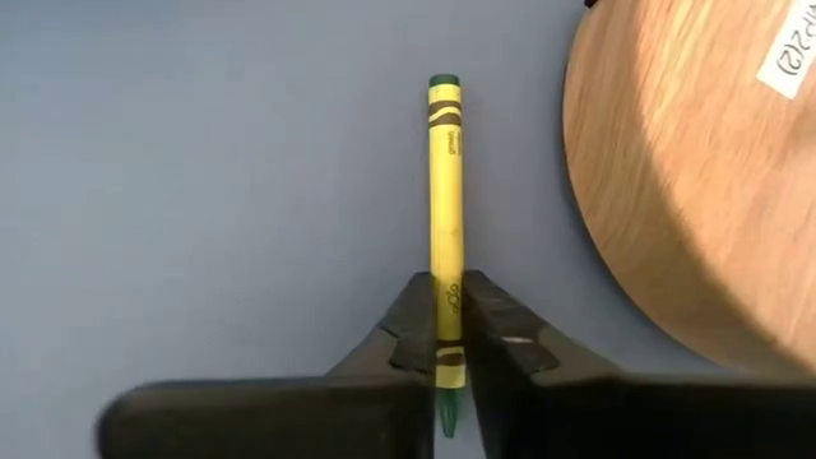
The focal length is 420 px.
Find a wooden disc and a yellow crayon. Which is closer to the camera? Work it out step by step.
Wooden disc: at (690, 135), depth ≈ 7.3 cm
Yellow crayon: at (443, 91), depth ≈ 9.4 cm
Compare the depths: 7.3 < 9.4
Answer: wooden disc
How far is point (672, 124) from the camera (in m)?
0.073
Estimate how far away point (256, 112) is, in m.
0.101
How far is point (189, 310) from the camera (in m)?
0.097
